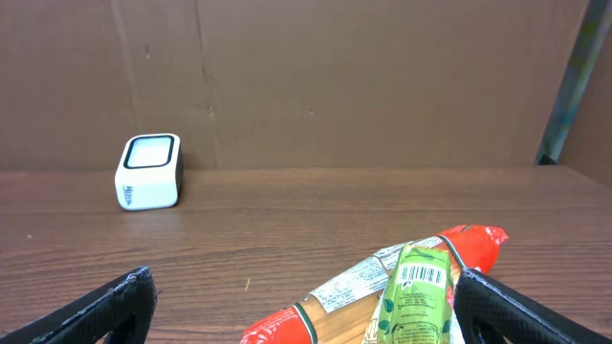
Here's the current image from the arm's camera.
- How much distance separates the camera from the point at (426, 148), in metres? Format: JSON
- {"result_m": 0.637}
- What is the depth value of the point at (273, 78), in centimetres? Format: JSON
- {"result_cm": 57.9}
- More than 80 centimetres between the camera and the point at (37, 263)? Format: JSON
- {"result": false}
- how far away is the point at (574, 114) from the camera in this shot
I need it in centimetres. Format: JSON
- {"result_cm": 63.5}
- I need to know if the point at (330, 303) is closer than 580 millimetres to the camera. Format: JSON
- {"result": true}
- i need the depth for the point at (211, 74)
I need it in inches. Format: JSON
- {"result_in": 22.6}
